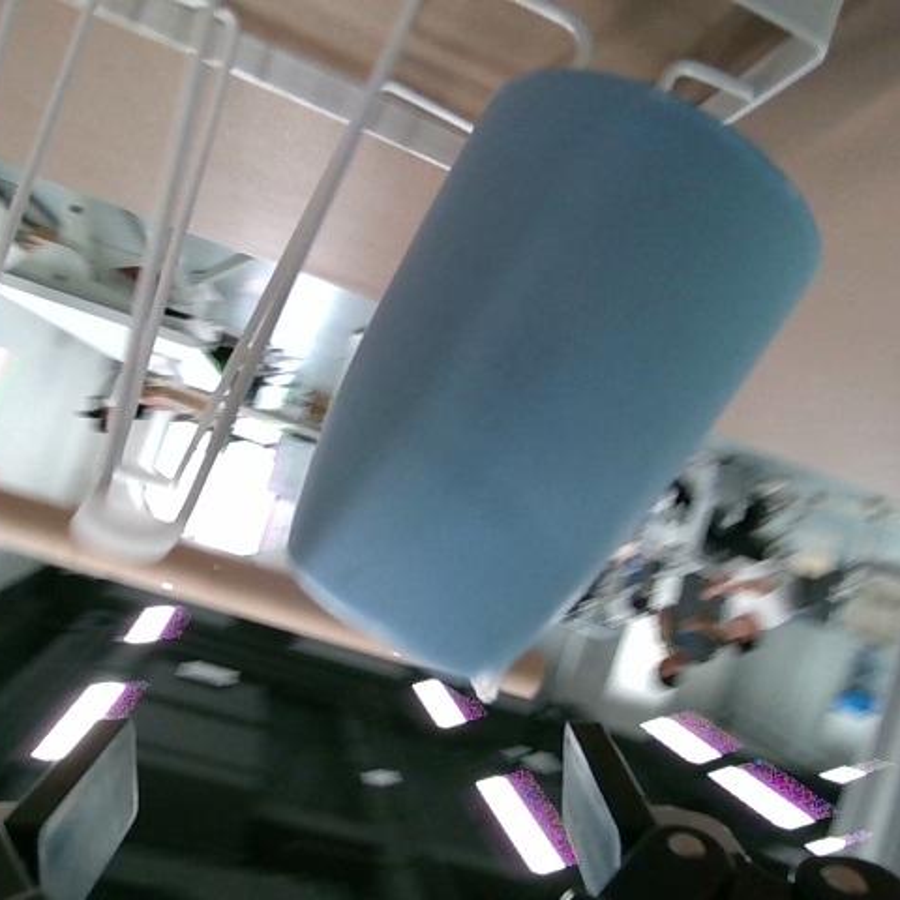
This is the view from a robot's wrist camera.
Q: fingertip offset to the wooden dowel in gripper frame in cm?
8.3 centimeters to the left, then 4.9 centimeters up, then 1.7 centimeters forward
Tell me how to nudge the arm so it's aiming right at the small light-blue tapered plastic cup. Use cm.
3.6 centimeters to the right, then 8.0 centimeters up
